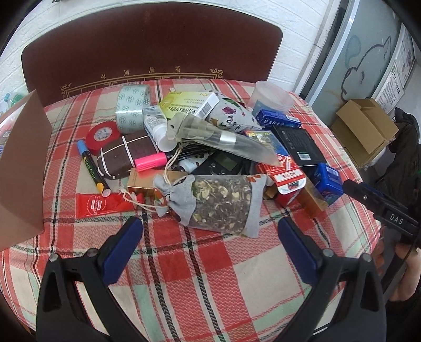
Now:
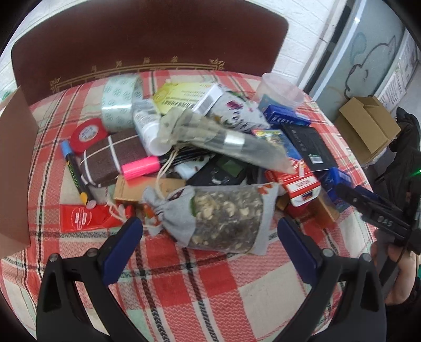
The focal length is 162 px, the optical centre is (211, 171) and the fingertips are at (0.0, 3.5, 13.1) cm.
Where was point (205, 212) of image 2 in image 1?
[203, 194]
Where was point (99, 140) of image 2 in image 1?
[113, 139]
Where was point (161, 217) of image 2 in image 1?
[168, 198]
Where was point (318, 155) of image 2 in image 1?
[306, 153]
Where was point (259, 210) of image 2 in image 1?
[248, 195]
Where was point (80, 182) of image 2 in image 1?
[96, 174]
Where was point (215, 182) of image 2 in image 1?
[213, 173]
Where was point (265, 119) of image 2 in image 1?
[257, 122]
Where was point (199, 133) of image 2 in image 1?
[199, 133]
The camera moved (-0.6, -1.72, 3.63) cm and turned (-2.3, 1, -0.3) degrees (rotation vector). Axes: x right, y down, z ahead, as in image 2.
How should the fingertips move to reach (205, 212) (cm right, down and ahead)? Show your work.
Match in image 1: (203, 194)
Lens distortion: small
Without the rotation = (203, 194) rotated by (2.3, -1, 0.3) degrees = (200, 187)
Parallax in y = 187 - 212 = -25 px
Pixels from centre = 187 - 171 = 16 px
Depth = (focal length * move down - pixels from centre * move ahead) / parallax = (162 * (-1.72) - 16 * 3.63) / (-25) = (-278.64 - 58.08) / (-25) = -336.72 / (-25) = 13.5 cm
Right of the camera = (x - centre x) * depth / focal length = (205 - 211) * 13.5 / 162 = -0.5 cm
Down from the camera = (y - centre y) * depth / focal length = (212 - 171) * 13.5 / 162 = 3.4 cm
From the fingertips = (right, down, depth) - fingertips = (-0.5, 3.4, 13.5) - (0.0, 3.5, 13.1) = (-0.5, -0.1, 0.4) cm
Would the fingertips close on that exact spot? yes
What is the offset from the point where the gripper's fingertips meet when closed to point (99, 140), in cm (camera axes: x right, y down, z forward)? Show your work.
Match in image 1: (113, 139)
Lens distortion: too large to triangulate
Depth ~ 18.6 cm
Right of the camera ~ -15.8 cm
Down from the camera ~ -4.5 cm
From the fingertips = (right, down, depth) - fingertips = (-15.8, -4.5, 18.6) - (0.0, 3.5, 13.1) = (-15.8, -8.0, 5.5) cm
Would the fingertips close on that exact spot? no
